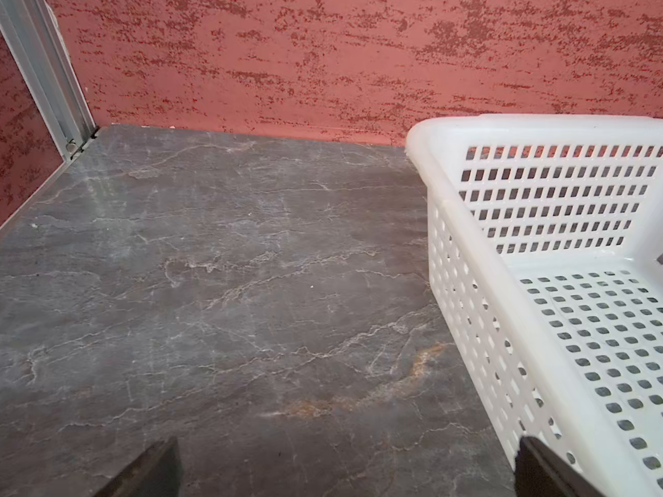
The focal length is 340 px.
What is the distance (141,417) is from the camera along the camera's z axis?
0.183 metres

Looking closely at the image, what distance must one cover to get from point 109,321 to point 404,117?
0.363 m

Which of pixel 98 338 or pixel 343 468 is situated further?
pixel 98 338

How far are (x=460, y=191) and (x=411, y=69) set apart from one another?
0.218m

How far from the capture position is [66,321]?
0.221m

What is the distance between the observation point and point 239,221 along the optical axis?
0.300 meters

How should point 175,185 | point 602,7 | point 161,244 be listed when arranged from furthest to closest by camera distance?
point 602,7
point 175,185
point 161,244

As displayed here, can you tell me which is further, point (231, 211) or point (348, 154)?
point (348, 154)

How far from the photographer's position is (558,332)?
0.755 feet

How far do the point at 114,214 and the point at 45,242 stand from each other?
0.049 meters

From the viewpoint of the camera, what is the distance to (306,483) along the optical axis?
165 millimetres

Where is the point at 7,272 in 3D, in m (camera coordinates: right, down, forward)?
(-0.222, 0.016, 0.245)

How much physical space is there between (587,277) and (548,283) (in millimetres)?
38

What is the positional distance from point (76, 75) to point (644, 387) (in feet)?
1.908

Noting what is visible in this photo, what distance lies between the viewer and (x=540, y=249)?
0.881 feet

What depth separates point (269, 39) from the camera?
0.375 metres

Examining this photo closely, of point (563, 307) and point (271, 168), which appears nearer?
point (563, 307)

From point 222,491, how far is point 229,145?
1.033ft

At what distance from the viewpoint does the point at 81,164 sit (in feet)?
1.120

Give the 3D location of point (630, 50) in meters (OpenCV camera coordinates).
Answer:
(0.331, -0.205, 0.376)

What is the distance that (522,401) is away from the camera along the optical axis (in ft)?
0.463

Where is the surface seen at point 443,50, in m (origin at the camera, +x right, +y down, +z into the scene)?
(0.122, -0.201, 0.379)

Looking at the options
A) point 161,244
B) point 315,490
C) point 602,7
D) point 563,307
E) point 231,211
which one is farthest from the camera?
point 602,7
